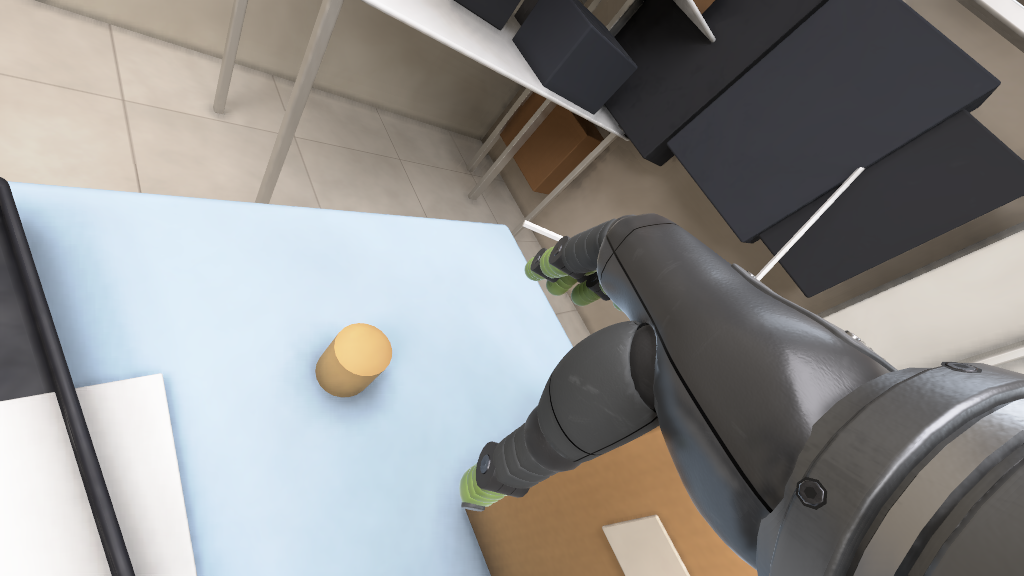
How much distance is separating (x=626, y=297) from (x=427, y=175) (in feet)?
6.796

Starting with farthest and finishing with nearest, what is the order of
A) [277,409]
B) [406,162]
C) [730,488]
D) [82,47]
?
[406,162]
[82,47]
[277,409]
[730,488]

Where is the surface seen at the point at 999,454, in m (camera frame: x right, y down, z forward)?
(0.057, 0.019, 0.044)

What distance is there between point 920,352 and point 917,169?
1.680ft

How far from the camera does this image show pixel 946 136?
1.021 metres

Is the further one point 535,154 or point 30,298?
point 535,154

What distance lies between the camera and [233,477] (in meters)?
0.298

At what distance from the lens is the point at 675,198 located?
184.7 cm

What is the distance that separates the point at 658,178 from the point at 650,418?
6.603 feet

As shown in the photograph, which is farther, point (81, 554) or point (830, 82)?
point (830, 82)

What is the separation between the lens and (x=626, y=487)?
0.899ft

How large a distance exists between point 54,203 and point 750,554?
1.674 feet

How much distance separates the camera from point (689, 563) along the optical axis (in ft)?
0.814

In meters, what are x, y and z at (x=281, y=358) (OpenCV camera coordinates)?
(-0.222, 0.068, 0.366)

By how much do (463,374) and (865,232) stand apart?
4.340 ft

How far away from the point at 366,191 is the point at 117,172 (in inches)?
30.30

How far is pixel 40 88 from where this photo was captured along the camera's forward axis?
1069mm

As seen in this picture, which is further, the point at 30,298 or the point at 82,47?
the point at 82,47

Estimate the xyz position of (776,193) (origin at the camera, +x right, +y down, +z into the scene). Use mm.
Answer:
(876, -313, 1257)

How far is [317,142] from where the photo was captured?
164.4 cm

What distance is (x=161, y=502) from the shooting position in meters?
0.261

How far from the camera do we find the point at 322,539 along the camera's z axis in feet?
1.023

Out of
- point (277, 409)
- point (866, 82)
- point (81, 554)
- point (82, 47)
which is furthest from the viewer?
point (82, 47)
